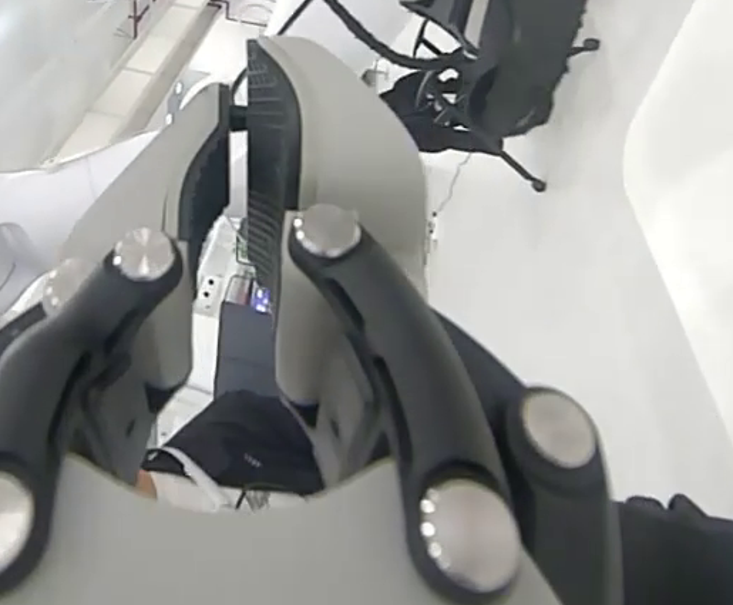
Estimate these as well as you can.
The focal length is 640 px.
Q: How far is the surface at (301,181) from where the picture was taken (centimetres)?
A: 10
Q: please estimate depth for the surface at (638,57)
Measure in centimetres.
A: 218
Q: How distant is the surface at (301,181) from the surface at (655,355) (centimetres)?
A: 208
Q: the depth at the surface at (535,322) (centimetres)?
A: 292
Q: What's nearer the camera in this picture, the surface at (655,355) or the surface at (592,39)?
A: surface at (655,355)
Q: Distance of the surface at (592,39) relative to the surface at (638,57) (centimetres)?
A: 40
Q: What's the straight distance from the surface at (535,322) over to the surface at (557,325) (centimetres)?
A: 22
Q: how much deeper in the frame is the surface at (557,325) than the surface at (397,570)
Measure in centimetres.
A: 263
